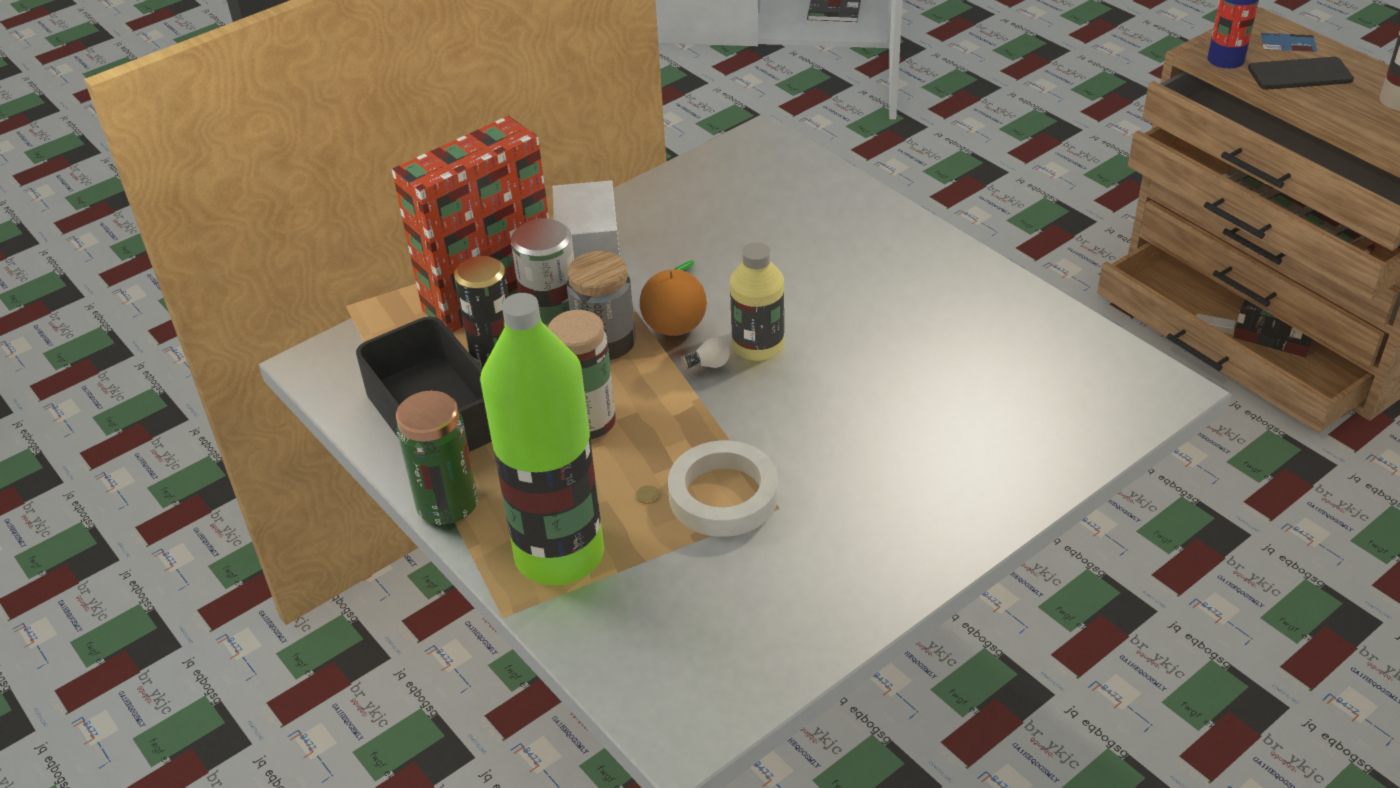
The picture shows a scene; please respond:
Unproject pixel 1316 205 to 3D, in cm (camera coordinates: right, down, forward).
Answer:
(95.3, -29.1, 234.6)

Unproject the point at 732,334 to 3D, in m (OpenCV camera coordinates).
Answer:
(0.036, -0.066, 1.675)

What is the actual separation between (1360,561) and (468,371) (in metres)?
1.463

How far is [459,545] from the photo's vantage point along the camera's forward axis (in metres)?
1.491

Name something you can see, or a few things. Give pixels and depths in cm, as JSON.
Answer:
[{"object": "bottle", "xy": [757, 305], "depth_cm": 161.9}, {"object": "can", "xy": [481, 303], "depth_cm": 159.2}]

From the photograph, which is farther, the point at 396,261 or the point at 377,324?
the point at 396,261

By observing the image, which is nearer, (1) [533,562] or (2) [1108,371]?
(1) [533,562]

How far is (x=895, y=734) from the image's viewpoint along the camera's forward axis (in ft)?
6.979

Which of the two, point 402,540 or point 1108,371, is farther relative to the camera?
point 402,540

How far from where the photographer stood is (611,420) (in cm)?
158.8

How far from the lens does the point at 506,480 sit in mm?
1369

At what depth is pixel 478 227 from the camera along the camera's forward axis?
167.0cm

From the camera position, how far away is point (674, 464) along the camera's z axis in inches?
60.09

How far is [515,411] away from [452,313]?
1.469 feet

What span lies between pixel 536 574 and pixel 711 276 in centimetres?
49.1

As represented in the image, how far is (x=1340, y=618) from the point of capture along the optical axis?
7.359ft

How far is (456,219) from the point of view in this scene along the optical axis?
164.4 centimetres

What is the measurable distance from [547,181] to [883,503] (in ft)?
2.932
